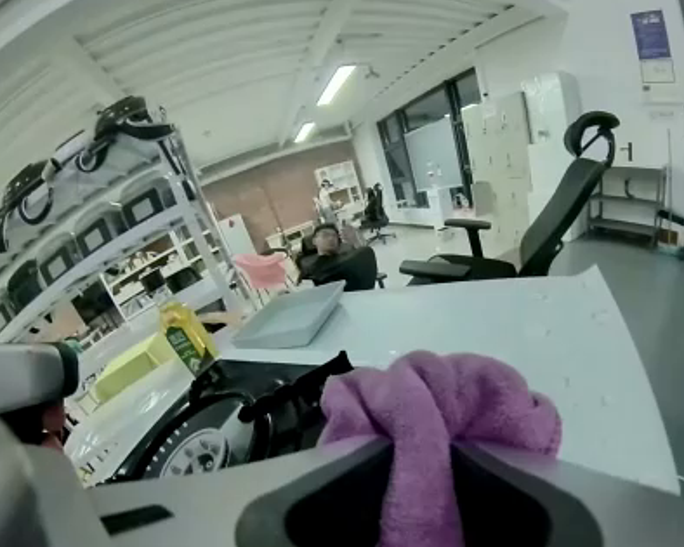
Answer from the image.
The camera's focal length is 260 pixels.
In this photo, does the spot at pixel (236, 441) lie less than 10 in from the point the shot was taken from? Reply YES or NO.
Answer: YES
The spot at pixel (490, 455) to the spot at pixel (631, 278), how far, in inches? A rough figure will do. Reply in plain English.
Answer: Straight-line distance, the spot at pixel (490, 455) to the spot at pixel (631, 278): 88 in.
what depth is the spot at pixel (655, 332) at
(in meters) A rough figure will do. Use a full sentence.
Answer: Looking through the camera, the spot at pixel (655, 332) is about 0.72 m away.
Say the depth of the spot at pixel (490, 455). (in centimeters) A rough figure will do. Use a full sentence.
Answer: Along the camera's viewing axis, the spot at pixel (490, 455) is 6 cm out.
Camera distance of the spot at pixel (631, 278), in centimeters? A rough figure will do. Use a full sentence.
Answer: The camera sees the spot at pixel (631, 278) at a depth of 114 cm.
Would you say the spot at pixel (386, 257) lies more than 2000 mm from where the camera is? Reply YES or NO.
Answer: YES
